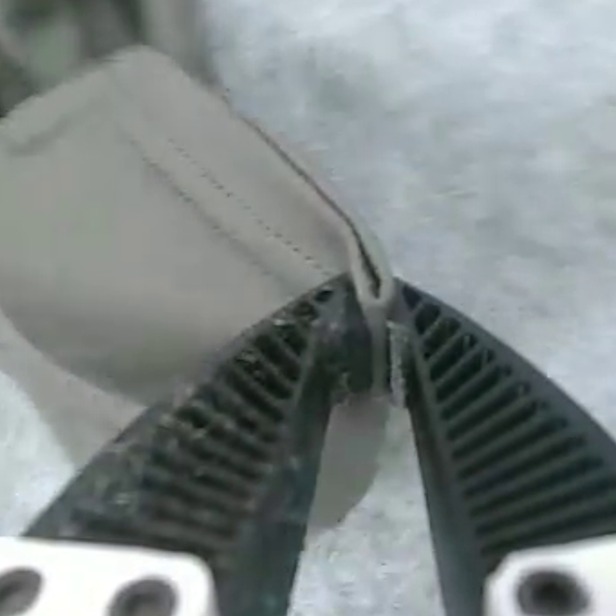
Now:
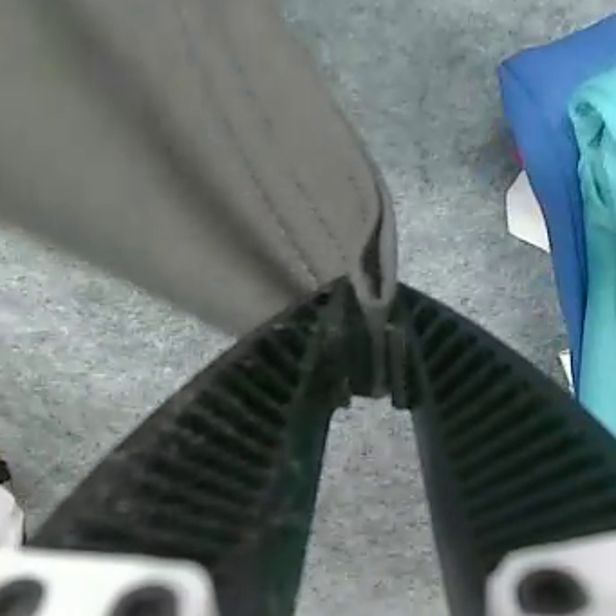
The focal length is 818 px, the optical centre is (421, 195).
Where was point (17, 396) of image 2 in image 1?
out of view
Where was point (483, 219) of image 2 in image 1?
out of view
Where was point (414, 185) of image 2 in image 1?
hidden
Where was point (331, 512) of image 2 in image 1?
out of view
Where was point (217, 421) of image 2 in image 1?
on the gripper
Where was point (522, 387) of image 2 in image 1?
on the gripper
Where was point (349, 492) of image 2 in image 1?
out of view
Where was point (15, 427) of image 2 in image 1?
out of view
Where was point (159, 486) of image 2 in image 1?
on the gripper
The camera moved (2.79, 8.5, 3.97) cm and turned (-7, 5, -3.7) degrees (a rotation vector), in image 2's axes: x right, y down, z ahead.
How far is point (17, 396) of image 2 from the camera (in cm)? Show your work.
Same point in image 1: out of view, so can't triangulate
Estimated depth ~ 26.1 cm
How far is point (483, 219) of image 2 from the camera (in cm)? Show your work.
Same point in image 1: out of view, so can't triangulate
Estimated depth ~ 26.0 cm
